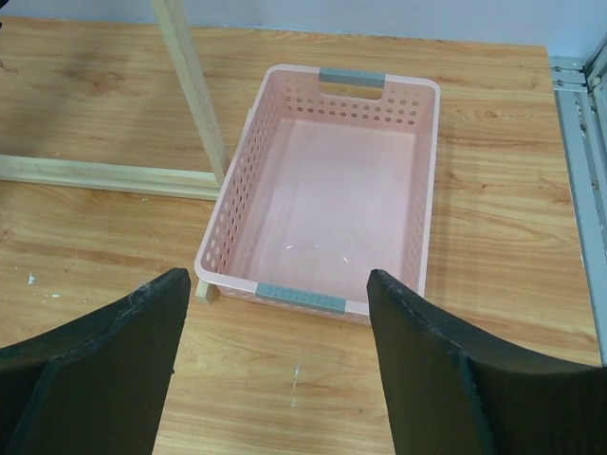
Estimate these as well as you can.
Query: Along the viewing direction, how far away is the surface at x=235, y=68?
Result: 0.628 m
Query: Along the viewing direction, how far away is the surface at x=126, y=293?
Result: 0.456 m
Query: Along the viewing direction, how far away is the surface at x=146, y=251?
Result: 0.480 m
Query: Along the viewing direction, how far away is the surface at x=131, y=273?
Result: 0.467 m
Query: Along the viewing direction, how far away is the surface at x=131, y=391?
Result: 0.096 m
